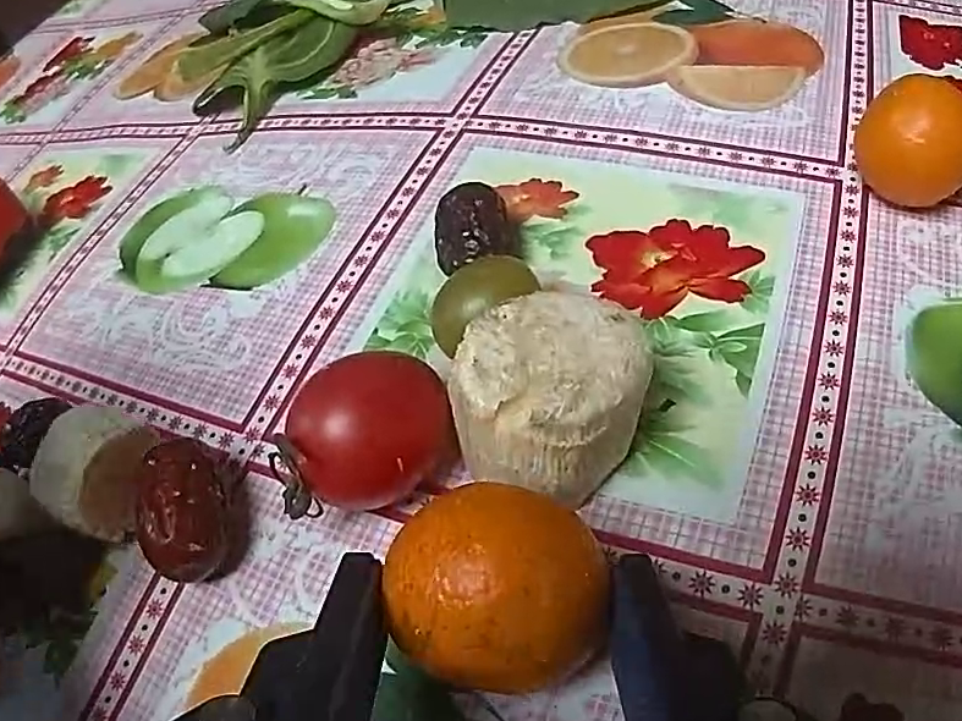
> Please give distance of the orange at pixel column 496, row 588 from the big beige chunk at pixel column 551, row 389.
1.6 inches.
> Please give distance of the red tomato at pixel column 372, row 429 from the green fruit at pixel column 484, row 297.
1.5 inches.
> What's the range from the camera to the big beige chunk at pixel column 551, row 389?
5.0 inches.
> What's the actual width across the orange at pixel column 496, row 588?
1.3 inches.
